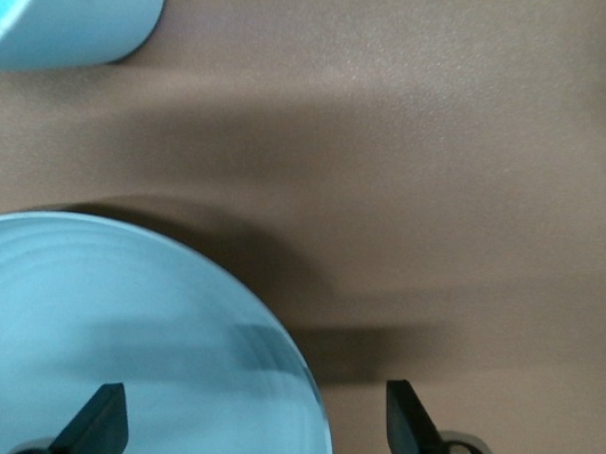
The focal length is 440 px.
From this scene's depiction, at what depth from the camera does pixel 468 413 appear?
19.0 centimetres

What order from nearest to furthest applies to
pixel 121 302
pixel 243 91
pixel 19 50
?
pixel 19 50
pixel 243 91
pixel 121 302

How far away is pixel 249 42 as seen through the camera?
156mm

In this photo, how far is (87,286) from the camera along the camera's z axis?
0.179m

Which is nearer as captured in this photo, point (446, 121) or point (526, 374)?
point (446, 121)

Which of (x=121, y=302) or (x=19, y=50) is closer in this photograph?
(x=19, y=50)

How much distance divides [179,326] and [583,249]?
0.162 m

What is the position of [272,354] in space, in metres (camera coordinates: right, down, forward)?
(-0.013, 0.052, 0.179)

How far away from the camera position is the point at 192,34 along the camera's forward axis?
156 millimetres

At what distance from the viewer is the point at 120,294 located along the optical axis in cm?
17.9

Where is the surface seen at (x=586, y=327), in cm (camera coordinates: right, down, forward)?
(11.3, 4.0, 17.9)

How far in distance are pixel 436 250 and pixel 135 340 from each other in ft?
0.426

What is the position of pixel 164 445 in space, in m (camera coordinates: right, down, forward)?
(-0.063, 0.100, 0.198)

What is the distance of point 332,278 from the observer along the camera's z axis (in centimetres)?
17.7

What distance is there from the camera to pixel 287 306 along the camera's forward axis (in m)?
0.181

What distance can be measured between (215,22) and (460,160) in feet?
0.333

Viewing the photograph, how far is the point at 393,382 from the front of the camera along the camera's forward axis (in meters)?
0.145

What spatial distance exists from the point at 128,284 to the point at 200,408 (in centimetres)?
6.4

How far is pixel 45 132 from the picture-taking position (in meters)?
0.166

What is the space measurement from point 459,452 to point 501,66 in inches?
4.92

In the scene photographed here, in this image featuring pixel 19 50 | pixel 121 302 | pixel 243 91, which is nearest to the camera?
pixel 19 50

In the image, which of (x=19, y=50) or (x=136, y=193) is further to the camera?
(x=136, y=193)

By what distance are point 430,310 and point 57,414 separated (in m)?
0.172
